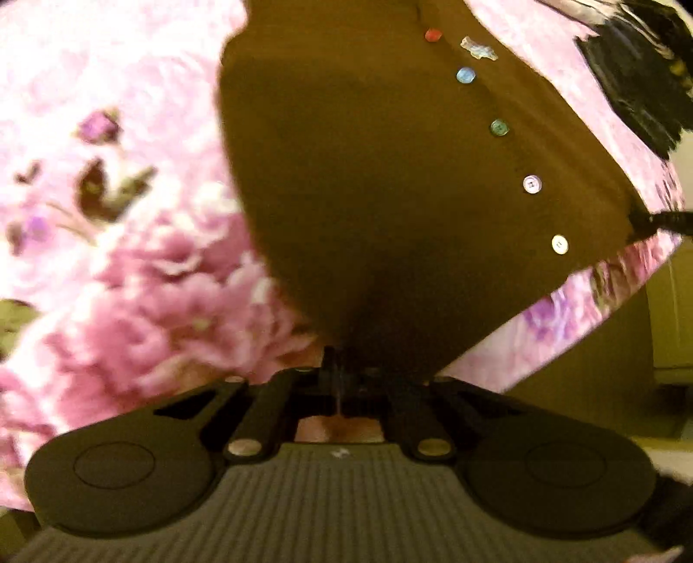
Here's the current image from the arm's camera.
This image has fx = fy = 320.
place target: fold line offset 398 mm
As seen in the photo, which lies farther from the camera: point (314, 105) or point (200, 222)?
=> Point (314, 105).
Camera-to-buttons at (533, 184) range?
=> 10.7 inches.
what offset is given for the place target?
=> 398 mm
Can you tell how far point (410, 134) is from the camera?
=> 9.6 inches.
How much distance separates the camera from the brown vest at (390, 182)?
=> 9.1 inches.
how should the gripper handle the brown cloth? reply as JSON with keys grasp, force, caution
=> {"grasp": "pinch a fold at the edge of the fabric", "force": "light but firm enough not to slip", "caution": "lift slowly and avoid snagging the buttons"}
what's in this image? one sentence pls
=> A dark gripper is over a brown piece of cloth with a row of differently colored buttons, lying on a pink floral fabric surface.
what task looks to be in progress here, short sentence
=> It looks like the grippers are handling or folding a brown fabric item.
